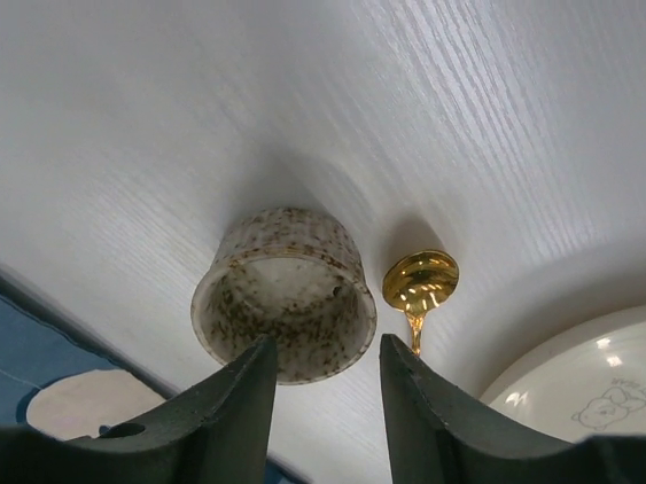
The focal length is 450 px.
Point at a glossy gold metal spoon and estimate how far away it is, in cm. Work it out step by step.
Position in the image: (421, 281)
Edges: (385, 278), (437, 307)
Size in the image = √((437 − 385)² + (307 − 278)²) = 60 px
Actual size ≈ 2.7 cm
Distance = focal length × actual size / size in the image = 450 × 2.7 / 60 = 20.2 cm
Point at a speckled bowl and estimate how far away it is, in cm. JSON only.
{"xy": [283, 280], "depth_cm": 20.6}
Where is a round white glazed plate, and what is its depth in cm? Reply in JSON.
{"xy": [622, 373], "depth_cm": 25.8}
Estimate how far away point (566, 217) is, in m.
0.199
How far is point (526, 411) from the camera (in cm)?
27.7
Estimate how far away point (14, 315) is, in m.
0.215
